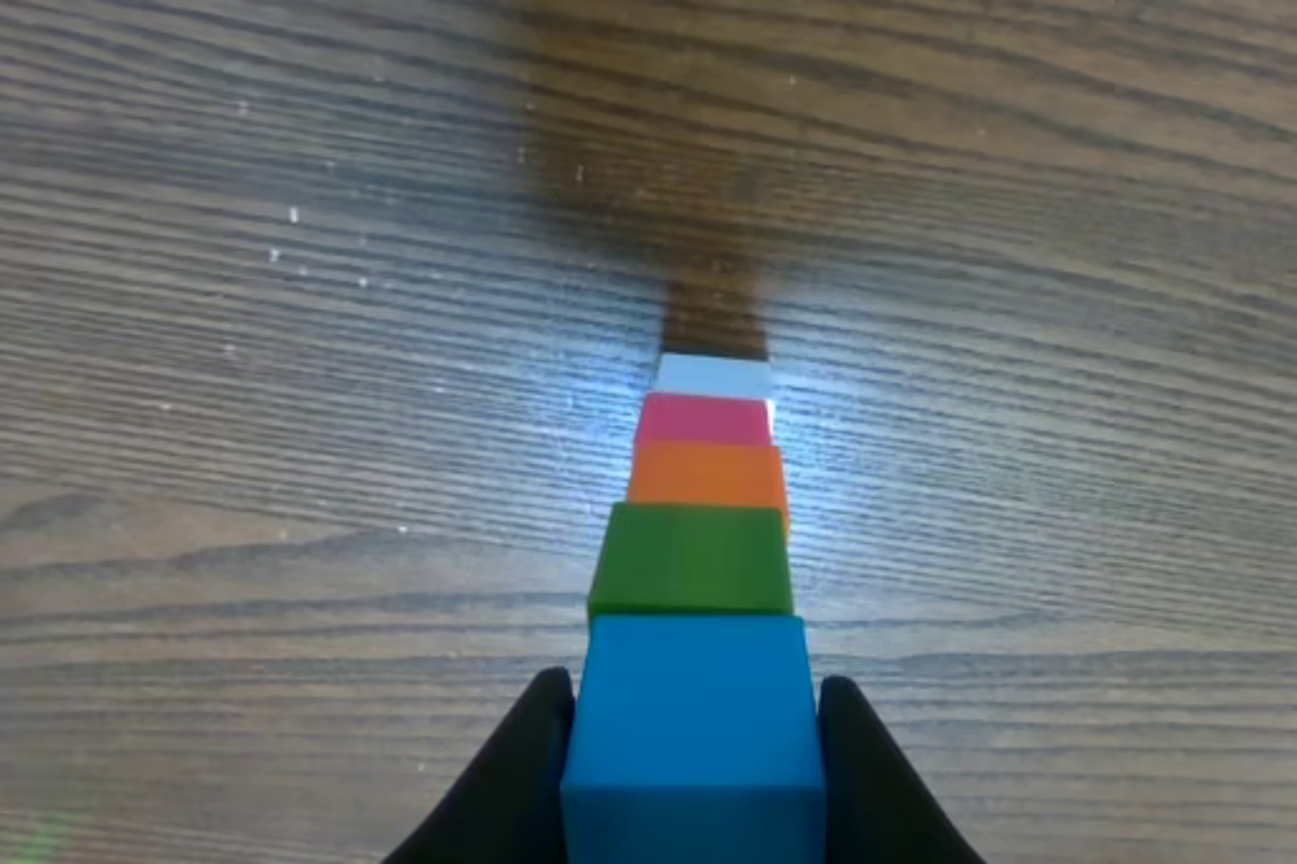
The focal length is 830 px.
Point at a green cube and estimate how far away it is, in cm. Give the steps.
Location: (695, 558)
Endpoints: (600, 560), (787, 555)
Span in the image = sqrt((787 - 600)^2 + (560 - 555)^2) = 187 px
True span: about 2.4 cm
Depth = focal length * true span / span in the image = 830 * 2.4 / 187 = 10.7 cm
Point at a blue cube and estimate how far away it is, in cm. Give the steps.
Location: (695, 796)
Endpoints: (568, 763), (822, 763)
Span in the image = 822 - 568 = 254 px
True span: about 2.4 cm
Depth = focal length * true span / span in the image = 830 * 2.4 / 254 = 7.8 cm
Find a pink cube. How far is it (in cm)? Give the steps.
Location: (685, 419)
Endpoints: (642, 419), (768, 419)
Span in the image = 768 - 642 = 126 px
True span: about 2.6 cm
Depth = focal length * true span / span in the image = 830 * 2.6 / 126 = 17.1 cm
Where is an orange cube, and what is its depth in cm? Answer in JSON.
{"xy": [713, 472], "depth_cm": 13.7}
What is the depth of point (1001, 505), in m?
0.214
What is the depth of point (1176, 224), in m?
0.185
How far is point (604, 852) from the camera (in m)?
0.066
